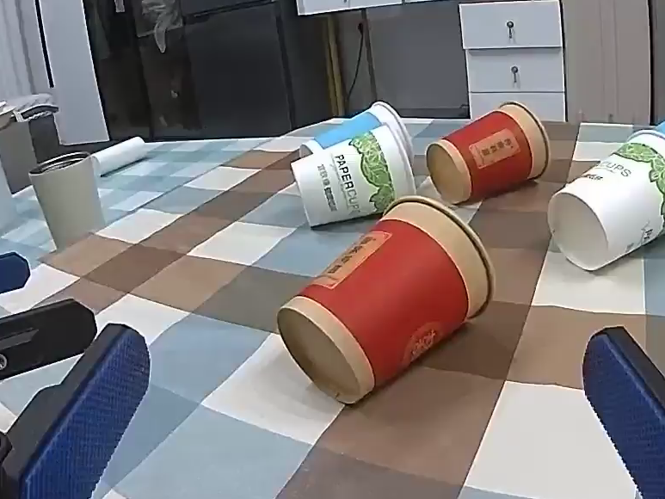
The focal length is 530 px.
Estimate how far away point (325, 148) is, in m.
0.441
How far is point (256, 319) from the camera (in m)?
0.321
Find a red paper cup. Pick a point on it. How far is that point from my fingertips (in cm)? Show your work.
Where the fingertips would meet: pixel (369, 331), depth: about 12.9 cm
Red paper cup: pixel (420, 274), depth: about 24.2 cm
Forward = object depth - fingertip depth = 24.2 - 12.9 = 11.3 cm
Right of the fingertips: about 2.4 cm
Down from the fingertips: about 0.4 cm
Straight-line distance = sqrt(forward^2 + right^2 + down^2) = sqrt(11.3^2 + 2.4^2 + 0.4^2) = 11.6 cm
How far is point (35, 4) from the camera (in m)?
3.148
